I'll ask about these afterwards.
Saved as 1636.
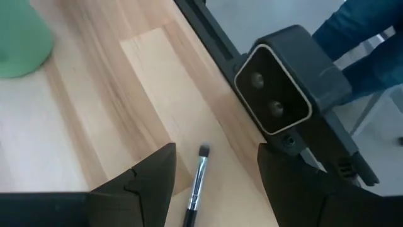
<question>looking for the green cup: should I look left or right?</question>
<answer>Left.</answer>
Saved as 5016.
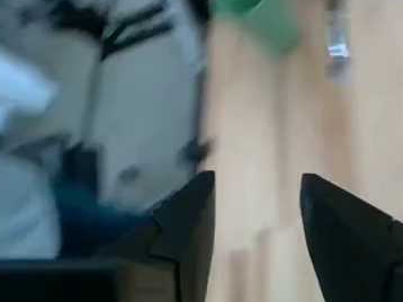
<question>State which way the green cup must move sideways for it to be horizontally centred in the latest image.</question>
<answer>Left.</answer>
